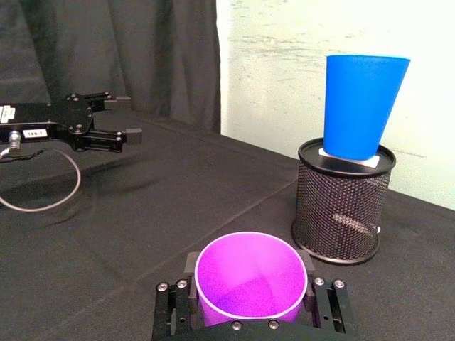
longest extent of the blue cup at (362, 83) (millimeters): 82
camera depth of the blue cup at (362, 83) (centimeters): 21
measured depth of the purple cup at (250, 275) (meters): 0.17
